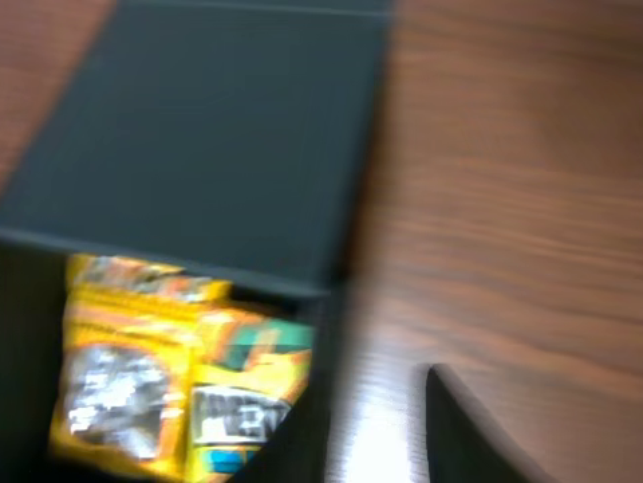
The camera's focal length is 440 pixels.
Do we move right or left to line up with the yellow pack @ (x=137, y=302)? Left
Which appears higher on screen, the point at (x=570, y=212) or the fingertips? The point at (x=570, y=212)
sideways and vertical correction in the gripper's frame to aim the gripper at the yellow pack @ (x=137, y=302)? 5.9 inches left, then 3.2 inches down
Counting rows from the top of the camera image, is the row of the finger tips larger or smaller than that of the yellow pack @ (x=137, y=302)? Larger
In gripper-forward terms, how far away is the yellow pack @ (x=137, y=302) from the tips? 6.4 inches
